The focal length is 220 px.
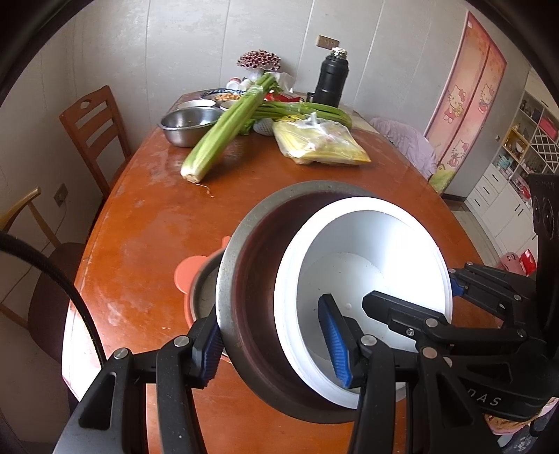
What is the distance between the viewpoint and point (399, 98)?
1014 mm

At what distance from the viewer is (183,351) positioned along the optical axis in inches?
2.76

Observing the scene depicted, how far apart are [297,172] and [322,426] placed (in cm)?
42.8

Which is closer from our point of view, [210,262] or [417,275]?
[417,275]

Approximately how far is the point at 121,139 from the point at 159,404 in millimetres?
1320

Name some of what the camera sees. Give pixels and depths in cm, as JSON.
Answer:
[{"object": "white bowl", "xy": [377, 265], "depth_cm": 13.8}, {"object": "round grey metal pan", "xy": [252, 314], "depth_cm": 10.2}, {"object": "steel plate", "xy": [204, 293], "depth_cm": 21.0}, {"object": "pink mat", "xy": [185, 276], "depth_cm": 20.8}]

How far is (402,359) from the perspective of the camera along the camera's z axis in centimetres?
6.6

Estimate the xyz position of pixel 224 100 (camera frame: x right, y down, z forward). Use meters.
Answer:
(-0.161, -0.439, 0.536)

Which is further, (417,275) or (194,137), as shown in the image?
(194,137)

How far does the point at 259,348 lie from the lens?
95 millimetres

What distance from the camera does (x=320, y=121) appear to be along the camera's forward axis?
454 mm

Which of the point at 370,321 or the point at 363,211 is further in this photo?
the point at 370,321

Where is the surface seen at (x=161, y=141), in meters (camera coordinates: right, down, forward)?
(-0.300, -0.267, 0.450)

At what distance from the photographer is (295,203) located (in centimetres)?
12.1

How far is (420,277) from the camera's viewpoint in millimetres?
114

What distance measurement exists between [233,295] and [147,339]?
176mm

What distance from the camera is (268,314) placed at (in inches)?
4.17

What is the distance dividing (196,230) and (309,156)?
0.874ft
